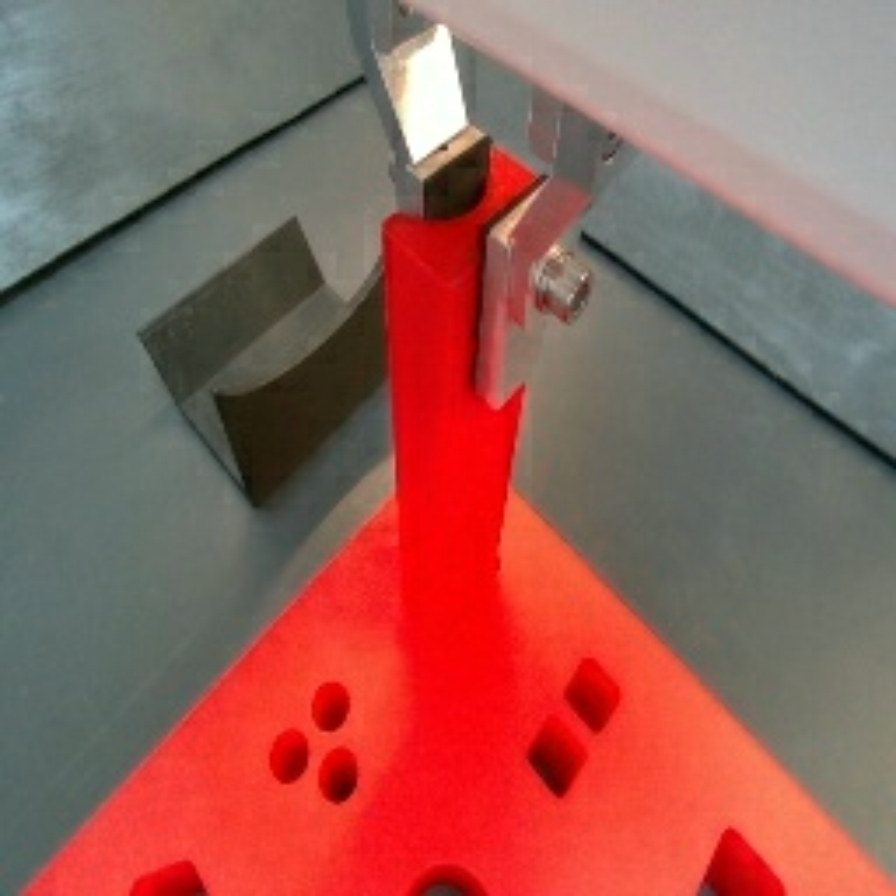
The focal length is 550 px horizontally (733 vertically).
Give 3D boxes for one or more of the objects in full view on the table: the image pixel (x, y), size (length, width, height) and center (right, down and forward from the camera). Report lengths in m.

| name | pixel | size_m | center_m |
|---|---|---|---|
| dark gray curved bracket | [264, 358] | [0.113, 0.106, 0.066] | [-0.107, -0.051, 0.327] |

